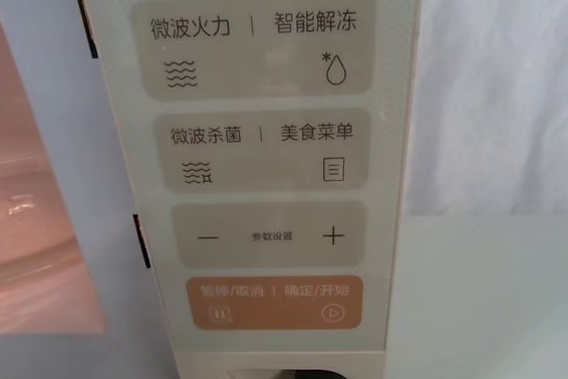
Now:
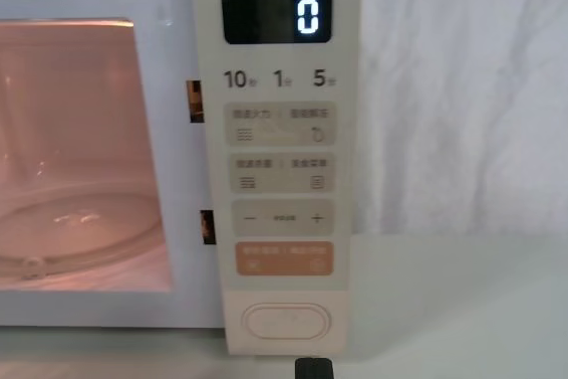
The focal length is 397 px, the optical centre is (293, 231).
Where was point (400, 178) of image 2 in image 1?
[435, 140]
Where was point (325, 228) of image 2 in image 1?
[348, 253]
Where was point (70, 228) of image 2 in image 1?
out of view
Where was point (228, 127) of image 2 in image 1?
[145, 57]
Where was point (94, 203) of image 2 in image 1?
[37, 184]
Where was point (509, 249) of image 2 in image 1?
out of view
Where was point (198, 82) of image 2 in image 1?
out of view
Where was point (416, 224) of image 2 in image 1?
[453, 198]
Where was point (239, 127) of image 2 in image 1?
[167, 58]
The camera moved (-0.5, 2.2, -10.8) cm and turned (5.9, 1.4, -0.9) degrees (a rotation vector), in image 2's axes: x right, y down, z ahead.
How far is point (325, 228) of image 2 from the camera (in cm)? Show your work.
Match in image 1: (348, 253)
Lens distortion: small
Without the rotation = (348, 253) rotated by (-5.9, -1.4, 0.9) degrees = (338, 295)
Disparity in y = 295 - 228 = 67 px
Pixels from centre = 295 - 231 = 64 px
Depth = (focal length * move down - pixels from centre * move ahead) / disparity = (397 * 2.2 - 64 * (-10.8)) / 67 = (873.4 - (-691.2)) / 67 = 1564.6 / 67 = 23.4 cm
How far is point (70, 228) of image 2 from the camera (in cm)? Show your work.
Match in image 1: out of view, so can't triangulate
Estimated depth: about 38.1 cm
